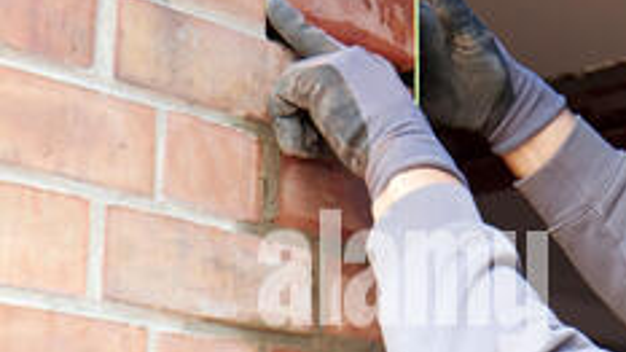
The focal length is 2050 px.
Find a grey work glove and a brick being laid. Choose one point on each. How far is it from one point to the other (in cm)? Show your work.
Grey work glove: at (347, 106), depth ≈ 181.3 cm
Brick being laid: at (345, 4), depth ≈ 196.3 cm
Offset in the image plane ≈ 11.3 cm
Depth offset = 196.3 − 181.3 = 15.0 cm
Total distance = √(offset in the image plane² + depth offset²) = √(11.3² + 15.0²) = 18.8 cm
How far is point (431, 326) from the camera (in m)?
1.688
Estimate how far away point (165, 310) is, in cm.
175.2
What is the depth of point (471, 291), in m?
1.695
